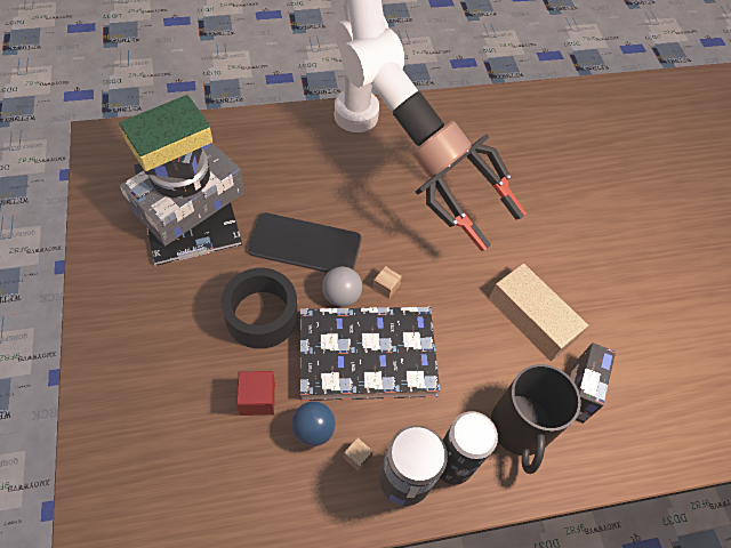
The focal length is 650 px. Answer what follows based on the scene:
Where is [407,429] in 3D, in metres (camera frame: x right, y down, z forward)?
(0.047, 0.174, 0.728)

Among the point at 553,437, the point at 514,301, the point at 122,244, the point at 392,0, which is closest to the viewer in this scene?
the point at 553,437

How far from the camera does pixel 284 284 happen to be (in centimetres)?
89.5

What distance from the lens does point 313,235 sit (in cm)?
98.6

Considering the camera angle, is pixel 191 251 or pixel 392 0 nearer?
pixel 191 251

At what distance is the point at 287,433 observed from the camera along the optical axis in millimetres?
841

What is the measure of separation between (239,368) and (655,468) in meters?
0.562

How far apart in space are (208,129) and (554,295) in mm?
525

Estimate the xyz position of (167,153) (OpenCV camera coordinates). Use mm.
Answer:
(-260, -158, 856)

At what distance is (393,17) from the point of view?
8.444 ft

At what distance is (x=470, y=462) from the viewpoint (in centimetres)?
72.5

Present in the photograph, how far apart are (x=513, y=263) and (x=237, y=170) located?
1.436 ft

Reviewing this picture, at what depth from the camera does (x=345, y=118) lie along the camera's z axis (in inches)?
42.50

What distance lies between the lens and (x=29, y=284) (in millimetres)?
1886

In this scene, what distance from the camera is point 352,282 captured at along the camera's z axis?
0.898 metres

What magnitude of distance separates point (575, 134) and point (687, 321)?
1.231ft

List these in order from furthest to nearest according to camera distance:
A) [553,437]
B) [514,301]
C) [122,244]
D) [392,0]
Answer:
[392,0]
[122,244]
[514,301]
[553,437]

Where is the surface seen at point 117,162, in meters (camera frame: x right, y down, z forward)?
(-0.397, -0.178, 1.042)

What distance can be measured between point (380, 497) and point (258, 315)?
299mm

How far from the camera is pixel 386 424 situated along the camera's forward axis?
855 mm

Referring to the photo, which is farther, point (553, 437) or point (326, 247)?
point (326, 247)

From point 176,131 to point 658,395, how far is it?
0.742m

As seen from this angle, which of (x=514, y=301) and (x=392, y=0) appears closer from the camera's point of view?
(x=514, y=301)
